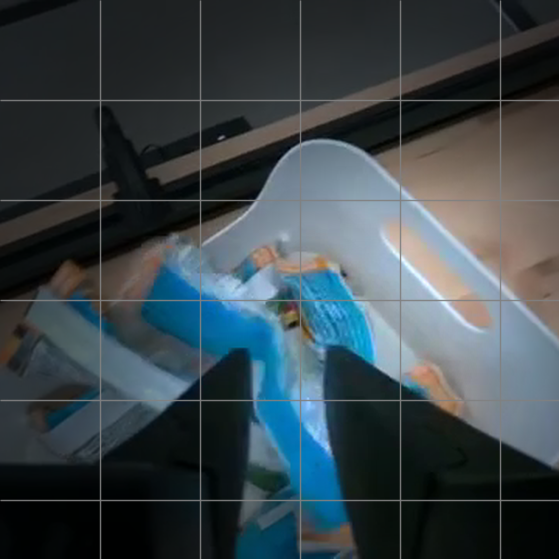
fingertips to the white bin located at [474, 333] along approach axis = 8.2 centimetres
